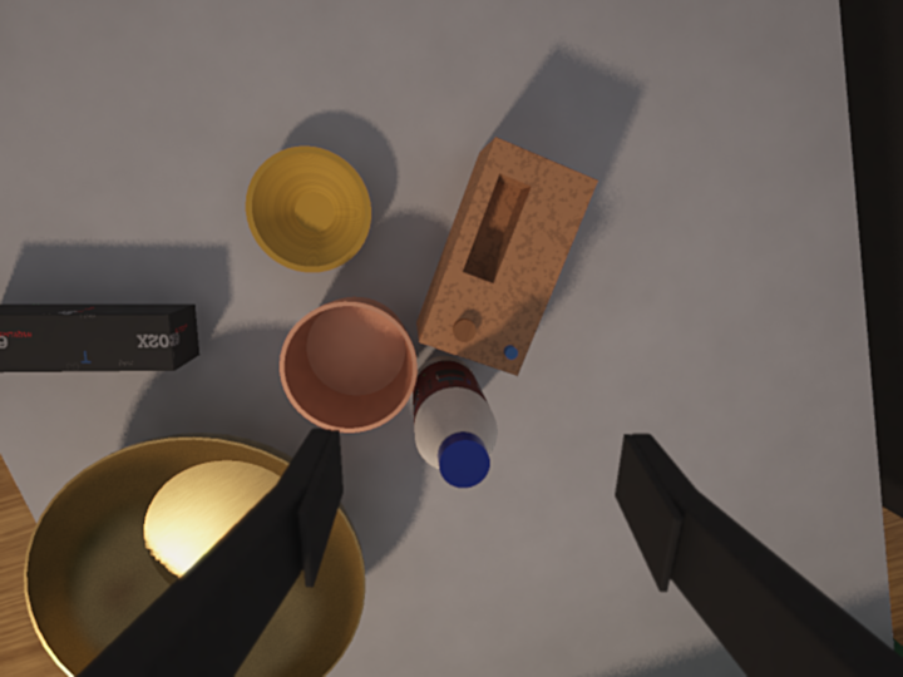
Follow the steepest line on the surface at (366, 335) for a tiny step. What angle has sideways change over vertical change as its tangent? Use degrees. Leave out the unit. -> 90
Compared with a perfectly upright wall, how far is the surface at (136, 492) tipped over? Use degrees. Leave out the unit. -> 49
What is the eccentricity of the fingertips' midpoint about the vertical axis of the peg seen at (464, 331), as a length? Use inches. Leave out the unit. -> 0.8
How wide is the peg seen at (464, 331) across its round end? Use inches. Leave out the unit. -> 0.6
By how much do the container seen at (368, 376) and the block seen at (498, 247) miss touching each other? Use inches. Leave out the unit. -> 0.2
